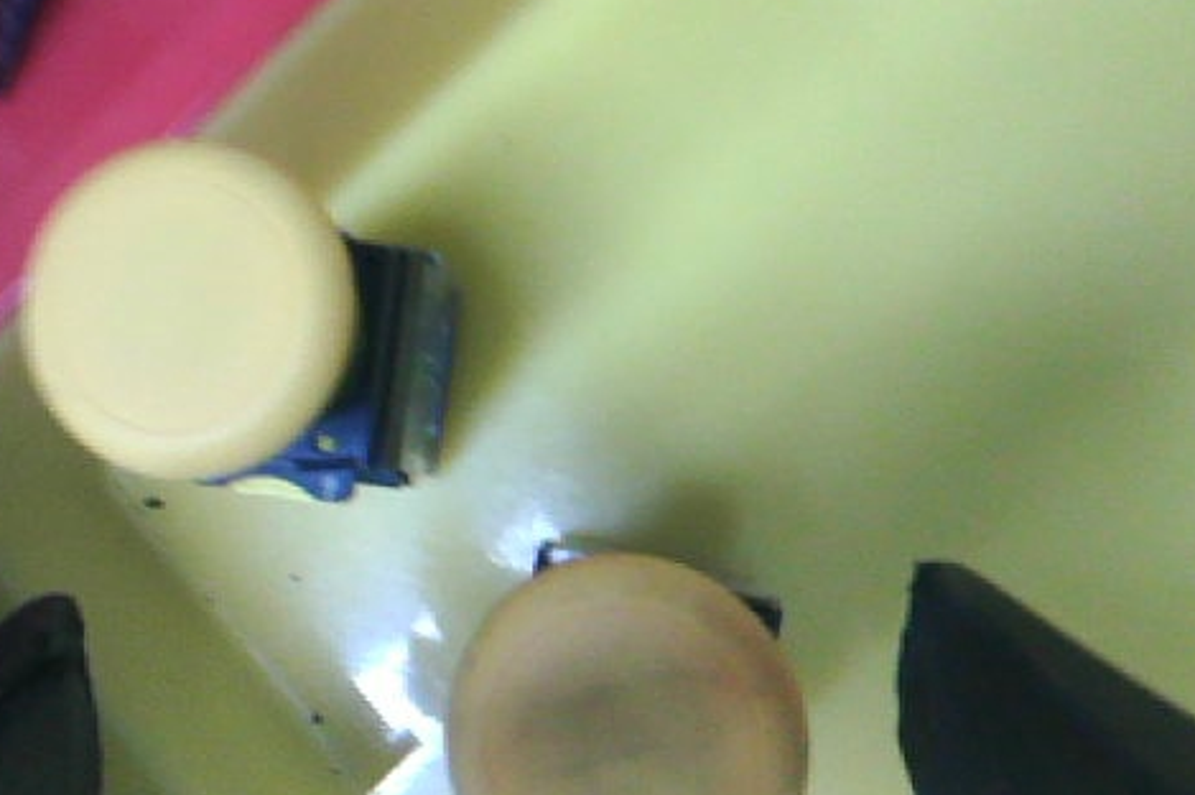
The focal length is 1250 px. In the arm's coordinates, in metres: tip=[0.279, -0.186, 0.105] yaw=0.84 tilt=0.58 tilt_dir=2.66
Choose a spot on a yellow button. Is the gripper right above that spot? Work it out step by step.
Yellow button: at (189, 317)
Going straight down, the gripper lands at: (540, 671)
Gap right in the picture ≈ -0.038 m
Gap up in the picture ≈ 0.039 m
Picture right, in the arm's axes = (cos(yaw), sin(yaw)) = (cos(0.84), sin(0.84)) = (0.667, 0.745)
Picture up, in the arm's axes = (-sin(yaw), cos(yaw)) = (-0.745, 0.667)
Move = gap right · picture right + gap up · picture up = -0.038 · (0.667, 0.745) + 0.039 · (-0.745, 0.667) = (-0.054, -0.002) m
Goal = tip + move = (0.279, -0.186) + (-0.054, -0.002) = (0.225, -0.188) m
Distance to move = √((-0.054)² + (-0.002)²) = 0.054 m
Lined up (within 0.02 m)? 0.054 ≥ 0.02, so no
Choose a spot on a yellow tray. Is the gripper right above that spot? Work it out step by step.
Yellow tray: at (839, 110)
Going straight down, the gripper lands at: (540, 671)
Gap right in the picture ≈ 0.043 m
Gap up in the picture ≈ 0.085 m
Picture right, in the arm's axes = (cos(yaw), sin(yaw)) = (cos(0.84), sin(0.84)) = (0.667, 0.745)
Picture up, in the arm's axes = (-sin(yaw), cos(yaw)) = (-0.745, 0.667)
Move = gap right · picture right + gap up · picture up = 0.043 · (0.667, 0.745) + 0.085 · (-0.745, 0.667) = (-0.035, 0.089) m
Goal = tip + move = (0.279, -0.186) + (-0.035, 0.089) = (0.244, -0.097) m
Distance to move = √((-0.035)² + 0.089²) = 0.096 m
Lined up (within 0.02 m)? 0.096 ≥ 0.02, so no
